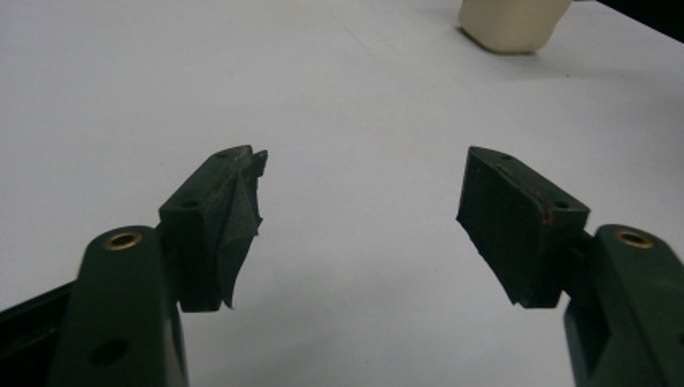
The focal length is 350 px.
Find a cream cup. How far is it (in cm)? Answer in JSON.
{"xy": [513, 23], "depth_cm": 33.8}
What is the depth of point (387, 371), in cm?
13.0
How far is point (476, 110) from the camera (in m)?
0.28
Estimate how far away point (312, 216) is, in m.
0.18
